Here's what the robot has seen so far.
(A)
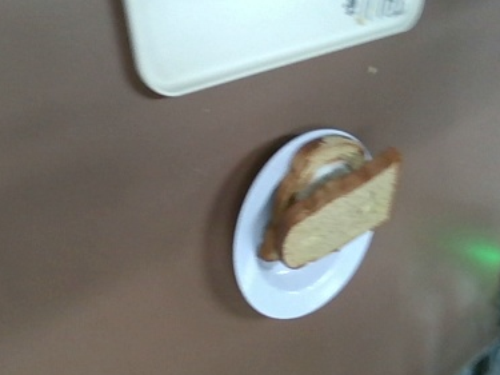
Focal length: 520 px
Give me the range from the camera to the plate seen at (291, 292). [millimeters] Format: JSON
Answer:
{"result_mm": 602}
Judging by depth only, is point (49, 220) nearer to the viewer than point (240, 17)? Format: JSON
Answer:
{"result": true}
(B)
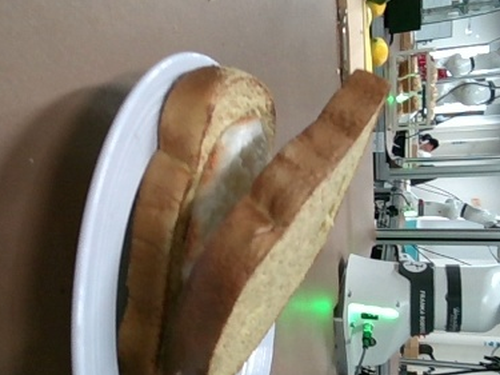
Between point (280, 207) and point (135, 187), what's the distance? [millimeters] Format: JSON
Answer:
{"result_mm": 52}
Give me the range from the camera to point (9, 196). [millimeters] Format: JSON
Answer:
{"result_mm": 163}
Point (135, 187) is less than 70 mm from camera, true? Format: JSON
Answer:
{"result": false}
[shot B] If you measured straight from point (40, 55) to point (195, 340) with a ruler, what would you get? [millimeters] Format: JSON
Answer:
{"result_mm": 114}
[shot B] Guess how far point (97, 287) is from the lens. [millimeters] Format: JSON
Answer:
{"result_mm": 149}
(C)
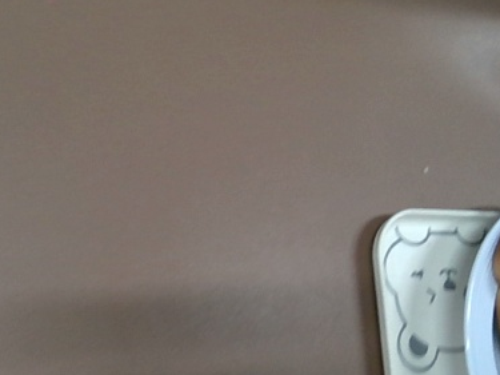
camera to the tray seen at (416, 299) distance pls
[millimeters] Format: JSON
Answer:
{"result_mm": 374}
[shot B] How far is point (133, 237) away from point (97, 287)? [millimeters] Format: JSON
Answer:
{"result_mm": 47}
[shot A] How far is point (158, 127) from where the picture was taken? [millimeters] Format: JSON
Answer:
{"result_mm": 468}
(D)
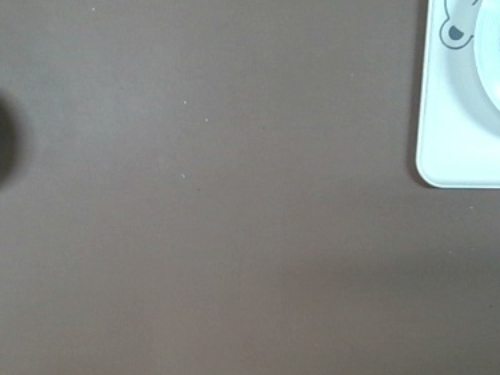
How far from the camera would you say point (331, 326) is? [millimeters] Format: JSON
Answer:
{"result_mm": 644}
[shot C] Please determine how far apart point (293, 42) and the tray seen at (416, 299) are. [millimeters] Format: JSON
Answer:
{"result_mm": 205}
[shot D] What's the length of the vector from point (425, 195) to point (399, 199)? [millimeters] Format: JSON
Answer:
{"result_mm": 31}
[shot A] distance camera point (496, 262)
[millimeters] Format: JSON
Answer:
{"result_mm": 996}
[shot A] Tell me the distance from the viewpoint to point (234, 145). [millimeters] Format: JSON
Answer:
{"result_mm": 529}
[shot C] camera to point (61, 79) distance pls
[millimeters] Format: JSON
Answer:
{"result_mm": 305}
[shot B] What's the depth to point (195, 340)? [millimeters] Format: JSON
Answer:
{"result_mm": 173}
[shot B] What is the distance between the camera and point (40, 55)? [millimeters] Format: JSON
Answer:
{"result_mm": 182}
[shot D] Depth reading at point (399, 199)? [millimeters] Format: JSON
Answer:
{"result_mm": 632}
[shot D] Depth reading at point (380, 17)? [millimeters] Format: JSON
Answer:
{"result_mm": 615}
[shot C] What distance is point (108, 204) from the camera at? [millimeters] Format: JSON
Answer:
{"result_mm": 297}
